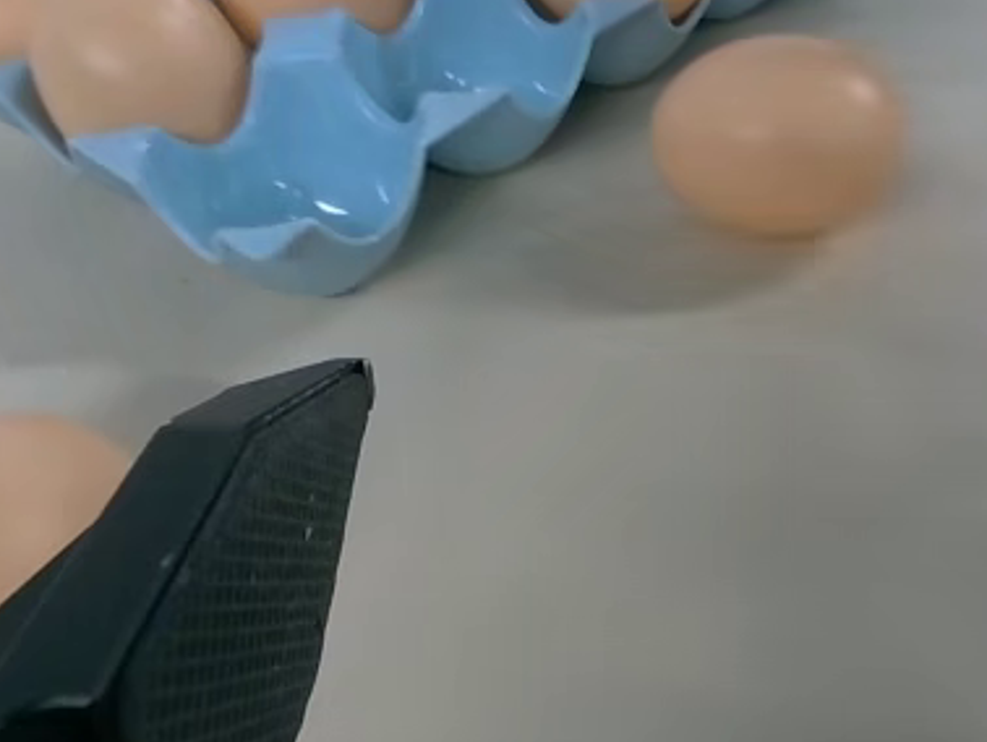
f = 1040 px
Query: Is the egg at [779, 129]'s width under 1.3 inches?
Result: no
